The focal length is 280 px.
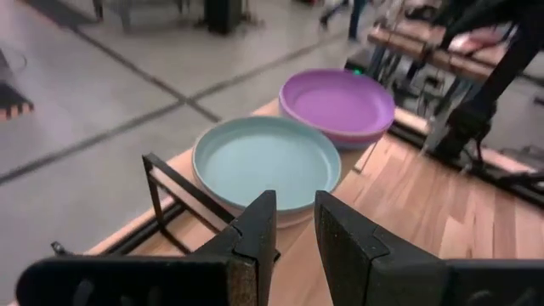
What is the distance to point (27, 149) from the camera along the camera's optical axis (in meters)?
1.613

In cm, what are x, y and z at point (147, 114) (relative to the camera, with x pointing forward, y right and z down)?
(206.0, -94.7, -31.0)

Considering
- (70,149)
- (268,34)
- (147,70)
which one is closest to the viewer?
(70,149)

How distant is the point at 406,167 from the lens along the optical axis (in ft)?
2.292

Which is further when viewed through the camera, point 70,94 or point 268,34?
point 268,34

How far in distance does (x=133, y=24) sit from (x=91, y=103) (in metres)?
1.833

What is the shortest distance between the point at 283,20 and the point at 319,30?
596 millimetres

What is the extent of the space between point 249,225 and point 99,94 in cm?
253.0

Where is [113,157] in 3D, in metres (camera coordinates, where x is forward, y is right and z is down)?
(1.682, -0.984, 0.013)

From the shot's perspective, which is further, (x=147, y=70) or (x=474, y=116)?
(x=147, y=70)

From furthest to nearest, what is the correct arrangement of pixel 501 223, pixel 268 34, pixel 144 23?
pixel 268 34 > pixel 144 23 > pixel 501 223

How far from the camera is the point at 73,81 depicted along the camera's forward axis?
7.299ft

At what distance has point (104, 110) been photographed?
6.579 ft

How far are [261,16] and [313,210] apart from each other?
464.9cm

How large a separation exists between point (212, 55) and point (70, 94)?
145.5 cm

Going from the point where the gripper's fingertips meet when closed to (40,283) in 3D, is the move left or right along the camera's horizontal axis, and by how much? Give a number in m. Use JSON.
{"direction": "left", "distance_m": 0.040}

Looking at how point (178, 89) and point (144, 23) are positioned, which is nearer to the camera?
point (178, 89)

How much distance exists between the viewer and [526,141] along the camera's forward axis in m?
2.362

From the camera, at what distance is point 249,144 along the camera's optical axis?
15.66 inches

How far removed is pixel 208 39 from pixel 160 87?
1.327m

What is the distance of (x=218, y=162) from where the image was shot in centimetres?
36.1

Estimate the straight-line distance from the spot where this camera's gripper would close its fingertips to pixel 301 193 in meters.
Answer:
0.234

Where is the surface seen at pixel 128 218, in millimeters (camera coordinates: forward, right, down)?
(1399, -741, 319)

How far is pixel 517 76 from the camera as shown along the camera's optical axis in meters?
0.562

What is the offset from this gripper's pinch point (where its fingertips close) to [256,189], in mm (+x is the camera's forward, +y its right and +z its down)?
(231, -32, 23)

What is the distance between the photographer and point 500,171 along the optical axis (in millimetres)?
712

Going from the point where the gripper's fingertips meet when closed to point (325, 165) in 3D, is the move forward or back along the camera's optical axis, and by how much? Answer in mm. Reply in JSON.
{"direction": "forward", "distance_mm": 267}
